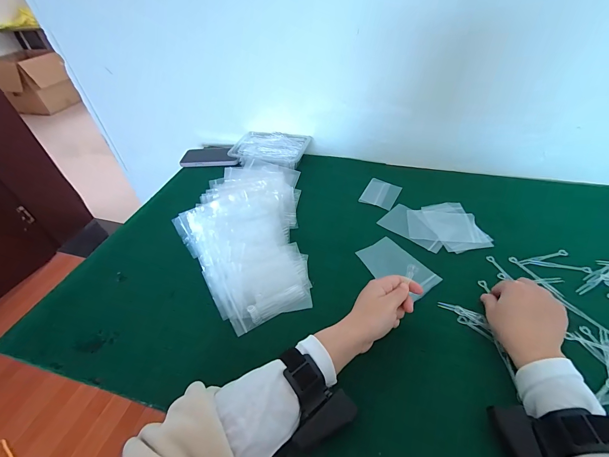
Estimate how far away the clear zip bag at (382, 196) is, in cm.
63.3
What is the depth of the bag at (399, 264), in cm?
48.0
